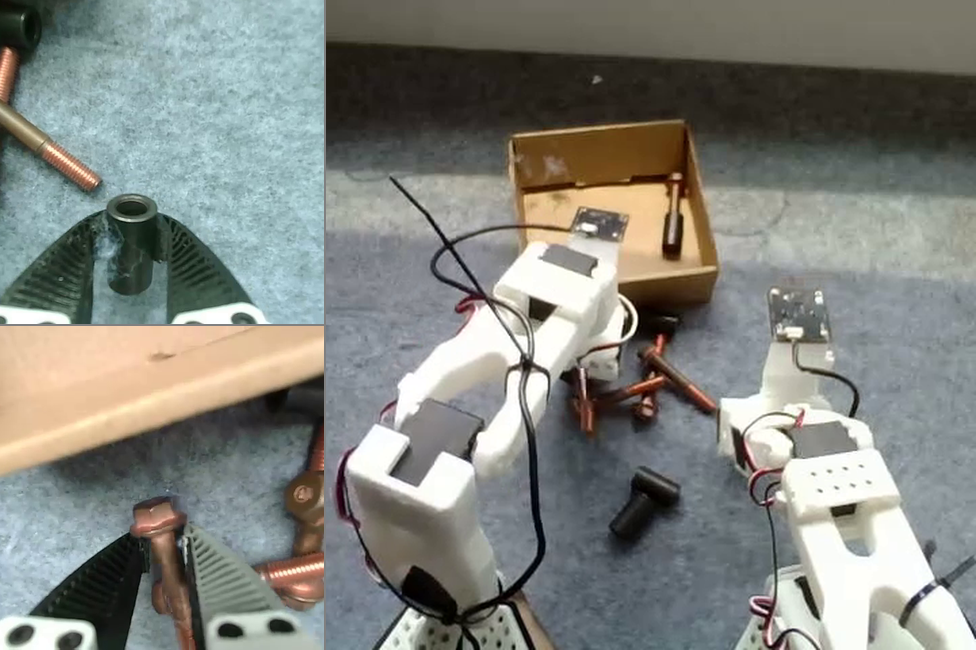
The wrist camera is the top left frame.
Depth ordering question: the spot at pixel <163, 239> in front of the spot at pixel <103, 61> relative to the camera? Yes
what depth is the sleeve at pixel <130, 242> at 0.107m
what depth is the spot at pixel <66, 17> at 0.140m
